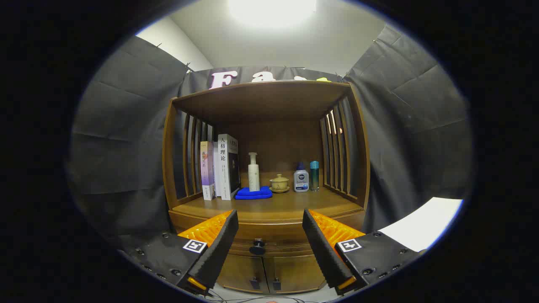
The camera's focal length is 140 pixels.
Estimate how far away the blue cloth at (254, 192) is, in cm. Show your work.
Real span ≈ 12.8 cm
Opposite edges: (236, 194), (271, 191)
Span in the image = √((271 − 236)² + (194 − 191)²) = 35 px
Distance = focal length × real span / span in the image = 140 × 12.8 / 35 = 51.2 cm
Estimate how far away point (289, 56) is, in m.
2.06
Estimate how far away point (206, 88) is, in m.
1.14
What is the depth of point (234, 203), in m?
0.41
